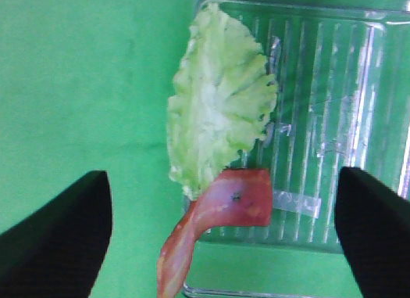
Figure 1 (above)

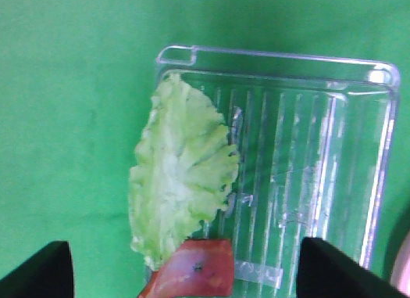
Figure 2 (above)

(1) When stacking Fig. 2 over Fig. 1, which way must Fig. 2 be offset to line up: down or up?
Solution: up
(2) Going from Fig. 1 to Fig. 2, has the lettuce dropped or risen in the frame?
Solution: dropped
